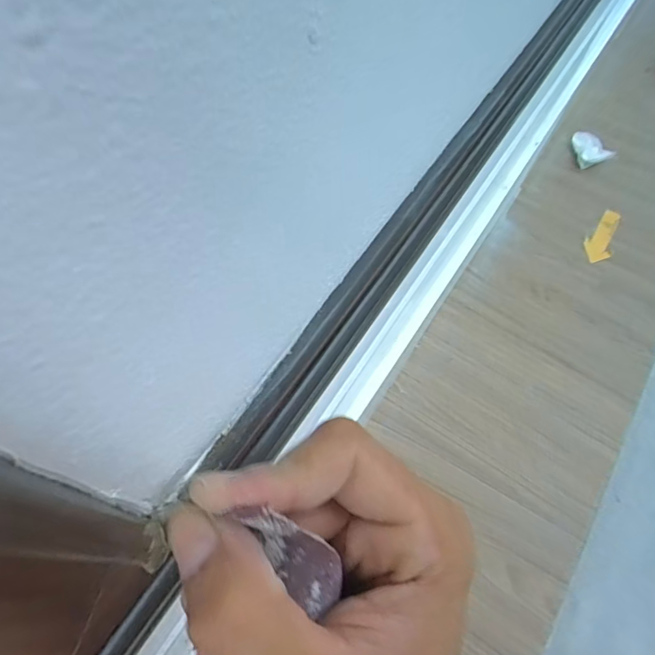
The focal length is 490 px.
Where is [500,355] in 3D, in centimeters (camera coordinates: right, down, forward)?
(24.5, 4.0, 69.1)

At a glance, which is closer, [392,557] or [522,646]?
[392,557]

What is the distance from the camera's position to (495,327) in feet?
2.32

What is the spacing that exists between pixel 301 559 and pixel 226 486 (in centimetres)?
3.3

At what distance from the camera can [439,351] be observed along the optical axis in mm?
692

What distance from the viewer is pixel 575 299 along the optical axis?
74.1cm

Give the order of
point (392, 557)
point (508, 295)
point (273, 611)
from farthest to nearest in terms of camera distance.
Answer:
point (508, 295), point (392, 557), point (273, 611)

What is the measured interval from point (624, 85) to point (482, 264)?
0.67 meters

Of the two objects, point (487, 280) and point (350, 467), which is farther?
point (487, 280)

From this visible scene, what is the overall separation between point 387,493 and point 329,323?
0.194 ft

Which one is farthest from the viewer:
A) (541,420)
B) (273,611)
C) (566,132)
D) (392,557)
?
(566,132)

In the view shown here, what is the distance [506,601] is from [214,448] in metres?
0.56

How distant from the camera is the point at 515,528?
0.60 metres

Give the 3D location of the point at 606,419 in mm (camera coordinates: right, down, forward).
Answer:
(378, 125, 662)

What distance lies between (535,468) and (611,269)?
0.34 m

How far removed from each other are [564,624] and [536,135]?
0.60m

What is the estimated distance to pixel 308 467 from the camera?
13.1 cm

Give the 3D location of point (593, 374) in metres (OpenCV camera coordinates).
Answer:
(0.373, 0.066, 0.685)

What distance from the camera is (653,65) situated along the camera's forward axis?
3.237 feet

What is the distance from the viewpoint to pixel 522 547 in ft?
1.94

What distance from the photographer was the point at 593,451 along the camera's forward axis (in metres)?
0.65

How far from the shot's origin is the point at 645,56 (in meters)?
1.00
